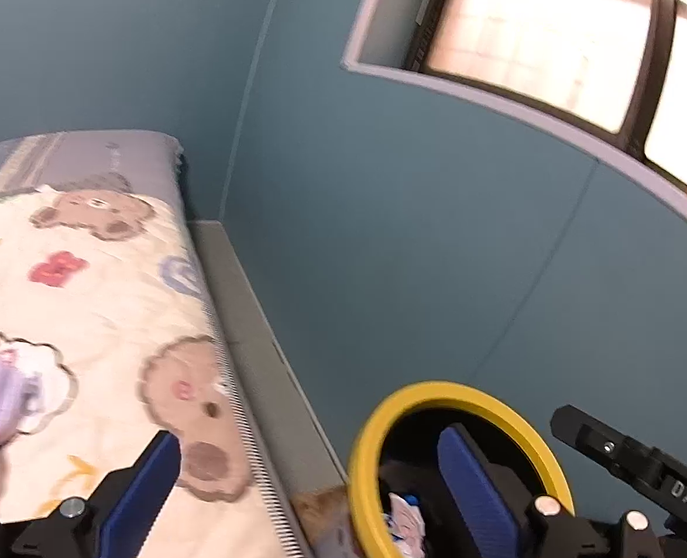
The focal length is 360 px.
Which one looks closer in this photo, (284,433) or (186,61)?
(284,433)

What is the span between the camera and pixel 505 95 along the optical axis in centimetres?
63.1

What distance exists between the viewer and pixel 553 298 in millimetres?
414

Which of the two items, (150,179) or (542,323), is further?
(150,179)

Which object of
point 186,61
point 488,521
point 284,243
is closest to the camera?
point 488,521

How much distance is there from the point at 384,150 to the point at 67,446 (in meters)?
0.707

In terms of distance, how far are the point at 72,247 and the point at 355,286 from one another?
1.855 ft

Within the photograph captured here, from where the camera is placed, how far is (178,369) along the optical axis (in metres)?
0.319

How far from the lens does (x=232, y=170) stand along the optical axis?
1.603 m

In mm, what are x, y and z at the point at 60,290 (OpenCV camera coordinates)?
(-346, -1, 344)

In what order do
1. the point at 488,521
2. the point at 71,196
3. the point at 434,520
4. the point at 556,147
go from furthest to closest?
the point at 71,196 → the point at 434,520 → the point at 556,147 → the point at 488,521

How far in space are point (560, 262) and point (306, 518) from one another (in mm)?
502

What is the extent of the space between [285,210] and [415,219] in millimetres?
570

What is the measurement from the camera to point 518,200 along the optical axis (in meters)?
0.461

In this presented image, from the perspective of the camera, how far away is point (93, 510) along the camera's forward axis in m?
0.054

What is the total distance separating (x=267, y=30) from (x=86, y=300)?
1.467 metres

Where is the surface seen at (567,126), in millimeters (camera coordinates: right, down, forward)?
(299, -215, 382)

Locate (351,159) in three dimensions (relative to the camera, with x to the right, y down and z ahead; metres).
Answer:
(0.023, -0.277, 0.801)

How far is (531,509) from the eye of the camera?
63 mm

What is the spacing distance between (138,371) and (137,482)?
0.896ft

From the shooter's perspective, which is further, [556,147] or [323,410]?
[323,410]

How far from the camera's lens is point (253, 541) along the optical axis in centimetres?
20.3

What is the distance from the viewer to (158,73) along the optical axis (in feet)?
3.956
